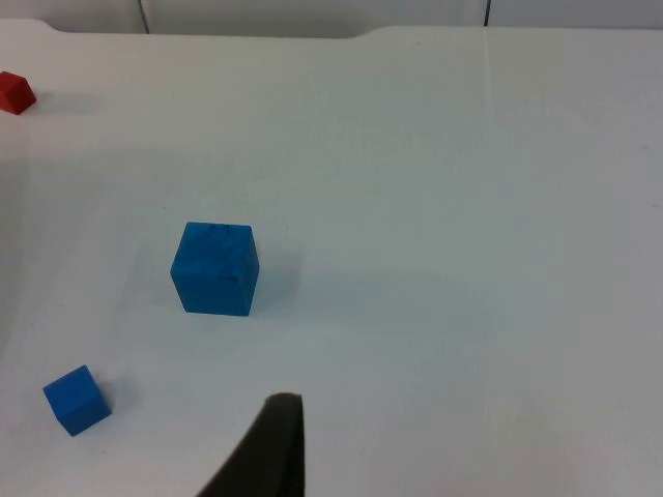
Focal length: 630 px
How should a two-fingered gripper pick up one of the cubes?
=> Squeeze it by two opposite sides.
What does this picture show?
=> Two blue blocks and a red block rest on a pale, smooth surface, with a dark shape poking in at the bottom edge.
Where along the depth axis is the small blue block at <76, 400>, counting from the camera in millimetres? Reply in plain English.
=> The range from the camera to the small blue block at <76, 400> is 403 mm.
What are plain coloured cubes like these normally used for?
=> They are normally used for stacking, building or sorting.
